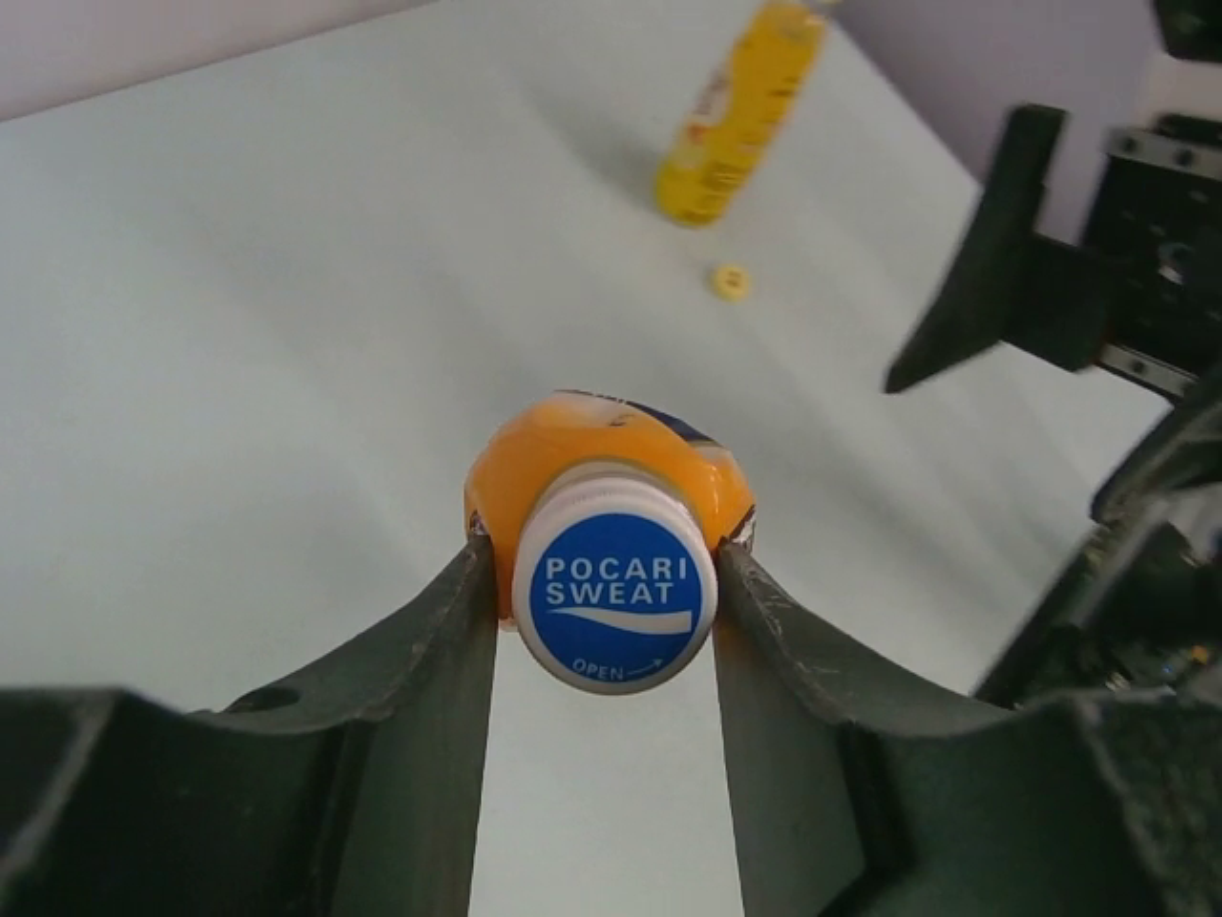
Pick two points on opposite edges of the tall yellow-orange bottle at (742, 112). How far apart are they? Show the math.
Actual size: about 5.8 cm
Edge pixels: (706, 90), (776, 133)
Size in pixels = sqrt((776 - 706)^2 + (133 - 90)^2) = 82 px
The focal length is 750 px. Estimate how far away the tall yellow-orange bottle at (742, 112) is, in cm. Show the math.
Depth = focal length * actual size / size in pixels = 750 * 5.8 / 82 = 53.0 cm
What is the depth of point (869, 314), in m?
0.65
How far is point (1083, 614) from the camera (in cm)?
61.2
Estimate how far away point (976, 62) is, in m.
0.77
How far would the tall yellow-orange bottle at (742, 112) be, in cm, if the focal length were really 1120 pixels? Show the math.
Depth = focal length * actual size / size in pixels = 1120 * 5.8 / 82 = 79.2 cm
